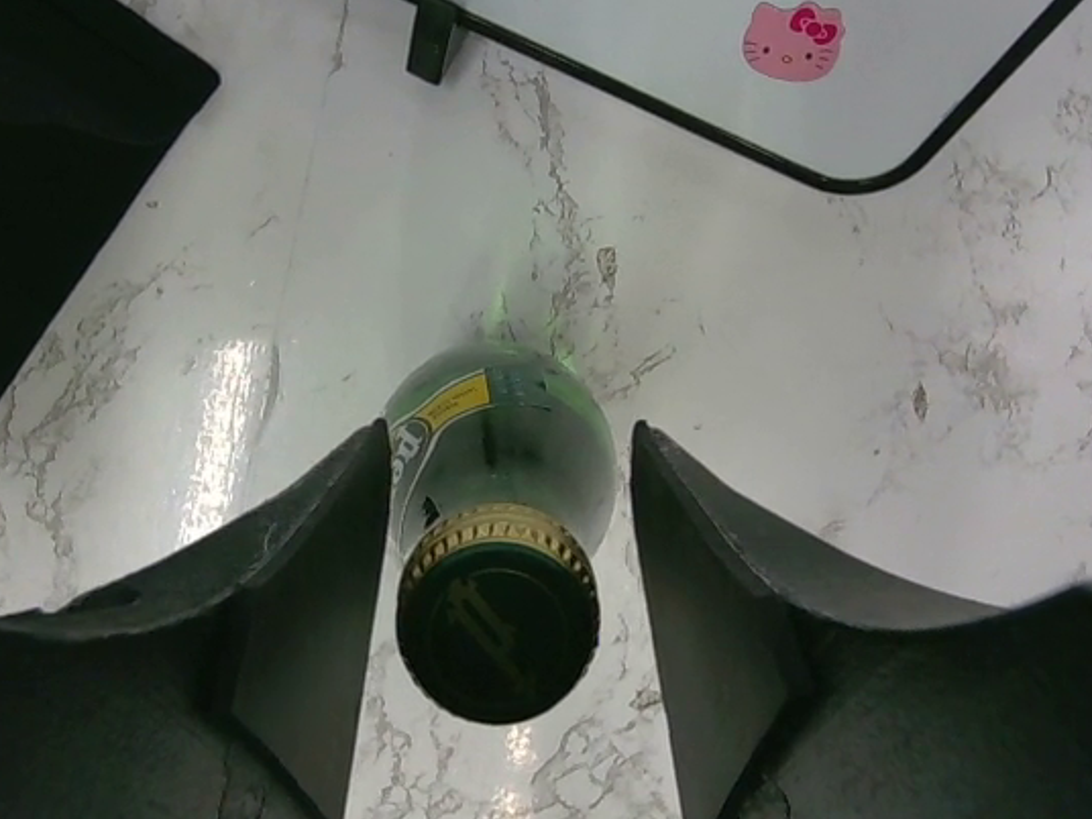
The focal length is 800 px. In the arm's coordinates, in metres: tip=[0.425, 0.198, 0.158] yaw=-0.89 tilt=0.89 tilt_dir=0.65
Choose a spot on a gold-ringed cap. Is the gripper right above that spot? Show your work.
Gold-ringed cap: pixel (496, 616)
Spot straight below the gripper: (508, 448)
Error right in the picture ≈ -0.003 m
Error up in the picture ≈ -0.017 m
Picture right, in the arm's axes = (cos(yaw), sin(yaw)) = (cos(-0.89), sin(-0.89)) = (0.629, -0.777)
Picture up, in the arm's axes = (-sin(yaw), cos(yaw)) = (0.777, 0.629)
Move = error right · picture right + error up · picture up = -0.003 · (0.629, -0.777) + (-0.017) · (0.777, 0.629) = (-0.015, -0.008) m
New position = tip + move = (0.425, 0.198) + (-0.015, -0.008) = (0.410, 0.190) m
Distance to move = √((-0.015)² + (-0.008)²) = 0.017 m
Lined up (within 0.02 m)? 0.017 < 0.02, so yes
